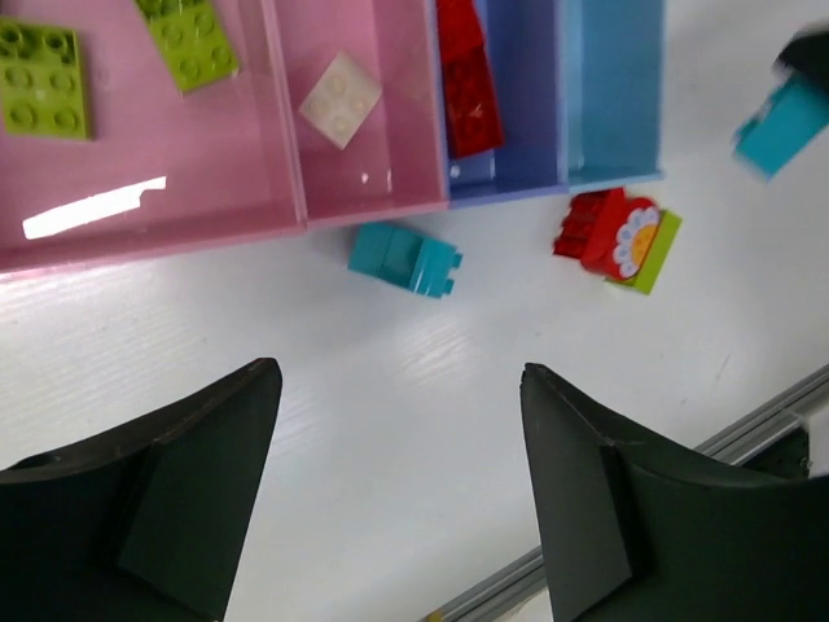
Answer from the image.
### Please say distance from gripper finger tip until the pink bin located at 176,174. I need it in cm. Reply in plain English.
roughly 19.6 cm

